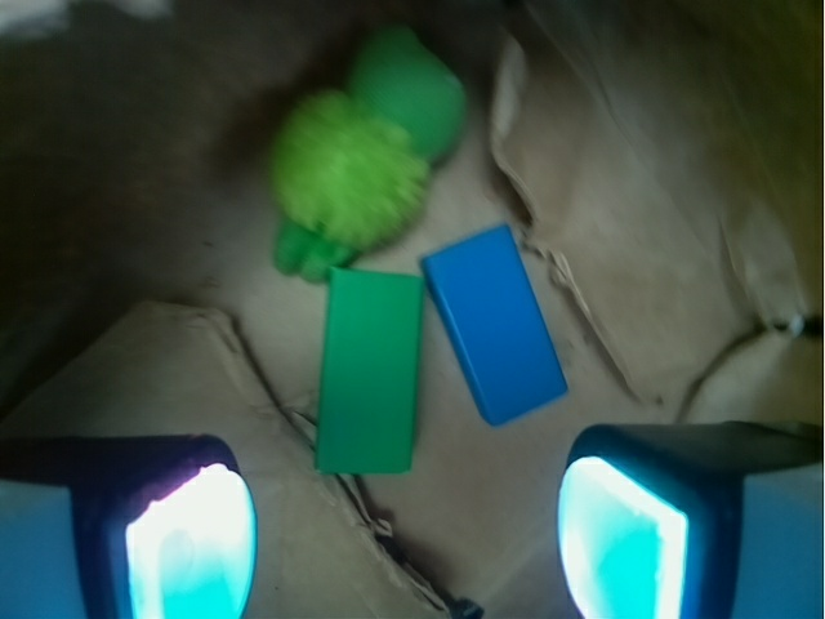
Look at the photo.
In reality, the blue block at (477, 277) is 3.0 cm wide.
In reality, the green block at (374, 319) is 2.8 cm wide.
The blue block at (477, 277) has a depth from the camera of 13.4 cm.
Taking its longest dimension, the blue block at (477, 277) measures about 5.7 cm.
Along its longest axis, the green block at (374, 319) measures 6.0 cm.
